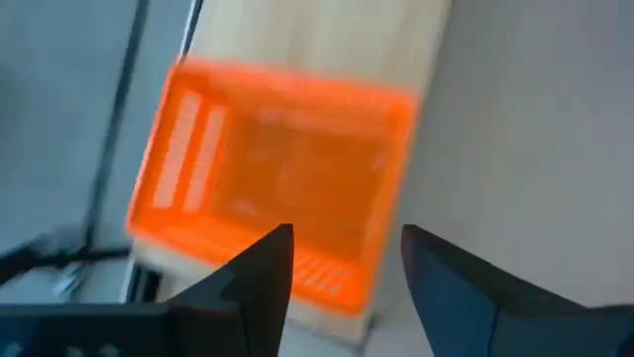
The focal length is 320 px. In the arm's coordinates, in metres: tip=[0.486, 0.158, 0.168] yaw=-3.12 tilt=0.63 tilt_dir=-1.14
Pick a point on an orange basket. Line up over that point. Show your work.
Orange basket: pixel (277, 183)
Going straight down, the gripper lands at: (374, 243)
Error right in the picture ~ -0.076 m
Error up in the picture ~ 0.048 m
Picture right, in the arm's axes = (cos(yaw), sin(yaw)) = (cos(-3.12), sin(-3.12)) = (-1.000, -0.022)
Picture up, in the arm's axes = (-sin(yaw), cos(yaw)) = (0.022, -1.000)
Move = error right * picture right + error up * picture up = -0.076 * (-1.000, -0.022) + 0.048 * (0.022, -1.000) = (0.077, -0.046) m
Goal = tip + move = (0.486, 0.158) + (0.077, -0.046) = (0.563, 0.112) m
Length of the move = sqrt(0.077**2 + (-0.046)**2) = 0.090 m
Lined up before the move (within 0.02 m)? 0.090 >= 0.02, so no
